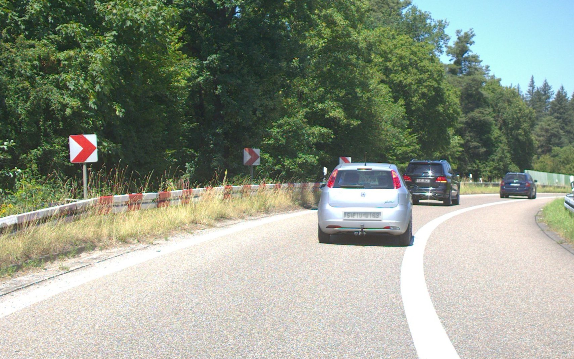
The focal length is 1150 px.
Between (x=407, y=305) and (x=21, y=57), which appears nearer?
(x=407, y=305)

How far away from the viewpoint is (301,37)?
39.0 m

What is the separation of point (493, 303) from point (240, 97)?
23540mm

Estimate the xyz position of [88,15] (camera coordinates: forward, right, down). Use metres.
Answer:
(26.63, -4.60, -3.78)

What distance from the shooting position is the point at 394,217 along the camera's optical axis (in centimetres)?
1932

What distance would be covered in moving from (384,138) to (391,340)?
5810 cm

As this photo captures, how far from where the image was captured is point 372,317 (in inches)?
425

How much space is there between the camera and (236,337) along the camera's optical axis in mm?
9505

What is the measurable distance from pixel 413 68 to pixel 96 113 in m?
54.5

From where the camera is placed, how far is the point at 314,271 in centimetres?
1485

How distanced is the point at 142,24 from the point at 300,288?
50.9 feet

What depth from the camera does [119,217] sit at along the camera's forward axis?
18575mm

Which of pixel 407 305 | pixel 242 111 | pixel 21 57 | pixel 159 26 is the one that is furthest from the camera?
pixel 242 111

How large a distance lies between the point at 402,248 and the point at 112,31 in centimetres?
1111

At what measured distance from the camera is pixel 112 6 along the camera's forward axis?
2726cm

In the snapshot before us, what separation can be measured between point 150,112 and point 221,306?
1868 cm

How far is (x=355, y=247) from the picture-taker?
18.9 m

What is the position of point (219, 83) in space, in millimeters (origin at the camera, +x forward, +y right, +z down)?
(39826, -2325, -3294)

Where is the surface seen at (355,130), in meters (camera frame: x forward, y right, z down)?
(68.03, 4.07, -2.91)

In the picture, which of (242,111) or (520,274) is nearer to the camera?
(520,274)

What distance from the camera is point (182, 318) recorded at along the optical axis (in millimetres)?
10257

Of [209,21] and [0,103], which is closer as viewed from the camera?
[0,103]

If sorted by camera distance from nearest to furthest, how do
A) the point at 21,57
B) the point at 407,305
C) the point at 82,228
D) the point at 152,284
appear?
the point at 407,305 < the point at 152,284 < the point at 82,228 < the point at 21,57
